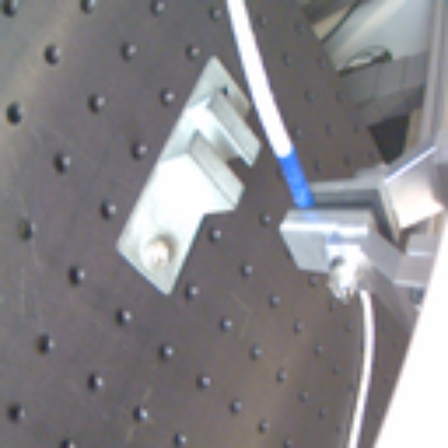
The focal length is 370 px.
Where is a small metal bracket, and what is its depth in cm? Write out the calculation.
Location: (190, 176)
Edges: (158, 160), (236, 199)
Span in pixels = sqrt((236 - 158)**2 + (199 - 160)**2) = 87 px
True span ~ 3.7 cm
Distance from the camera = focal length * true span / span in pixels = 370 * 3.7 / 87 = 15.7 cm
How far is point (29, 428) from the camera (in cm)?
12.5
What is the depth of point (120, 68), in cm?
15.3
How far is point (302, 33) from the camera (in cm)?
22.5
